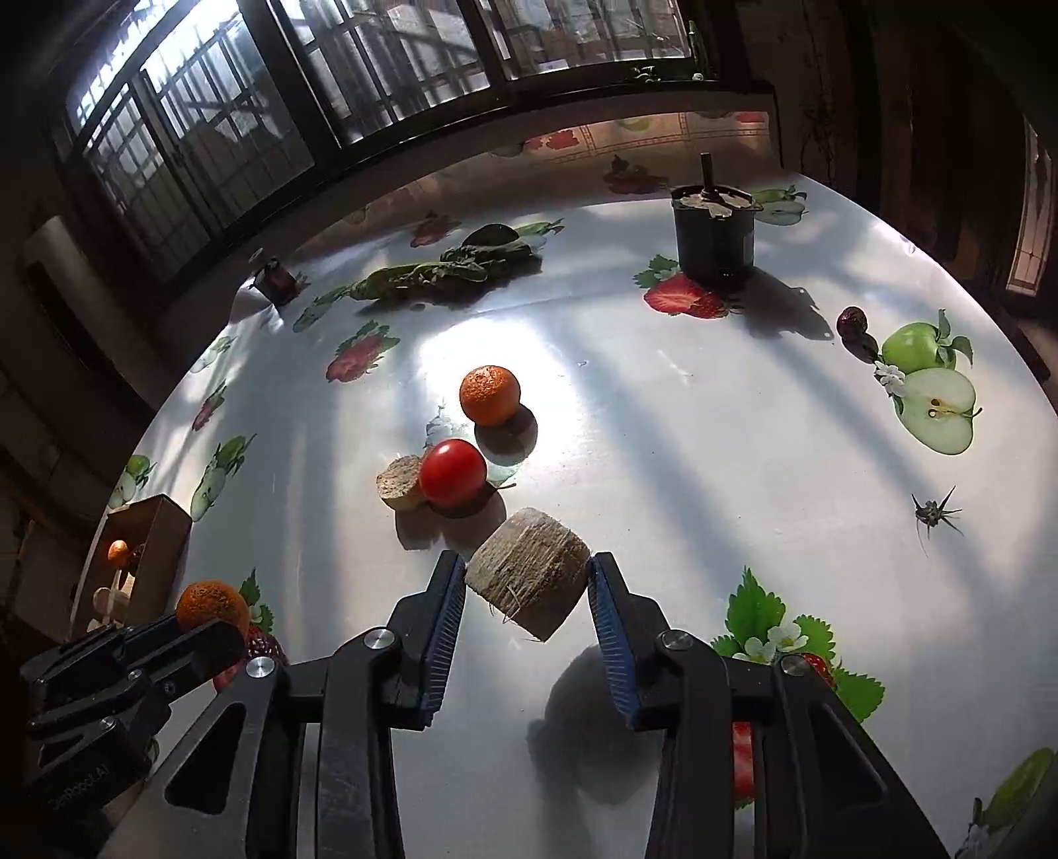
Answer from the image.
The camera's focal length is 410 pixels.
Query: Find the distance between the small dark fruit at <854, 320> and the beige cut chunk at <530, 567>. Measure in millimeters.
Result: 228
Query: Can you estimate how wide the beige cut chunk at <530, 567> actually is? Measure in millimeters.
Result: 30
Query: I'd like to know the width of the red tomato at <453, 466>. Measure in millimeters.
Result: 32
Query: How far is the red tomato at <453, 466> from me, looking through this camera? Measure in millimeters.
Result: 177
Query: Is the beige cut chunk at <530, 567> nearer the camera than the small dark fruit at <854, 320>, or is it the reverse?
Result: beige cut chunk
